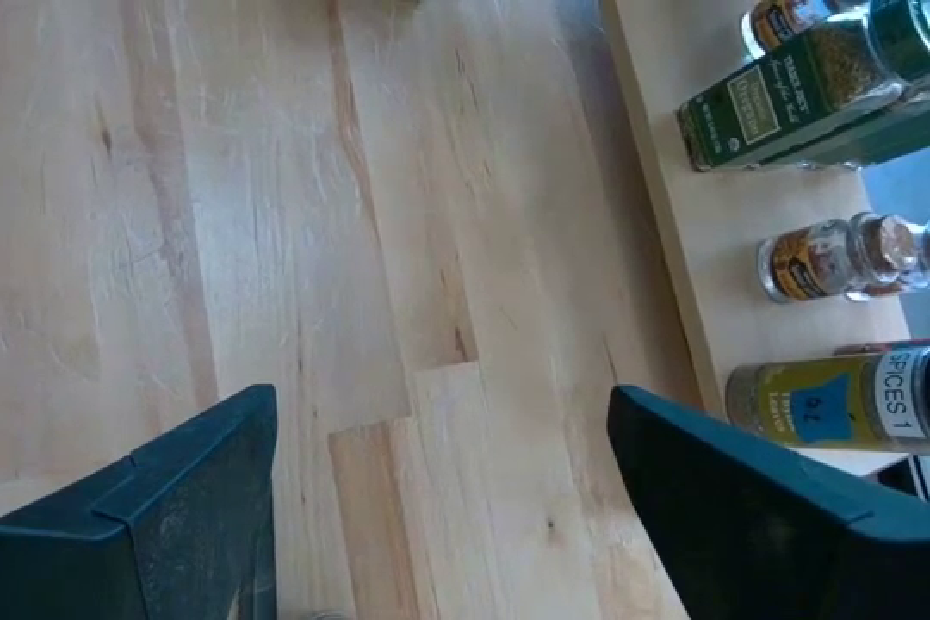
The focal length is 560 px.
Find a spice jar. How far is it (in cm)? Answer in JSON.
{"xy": [836, 257], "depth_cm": 29.0}
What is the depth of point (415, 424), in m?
0.269
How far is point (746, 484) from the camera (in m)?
0.070
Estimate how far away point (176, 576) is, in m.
0.068
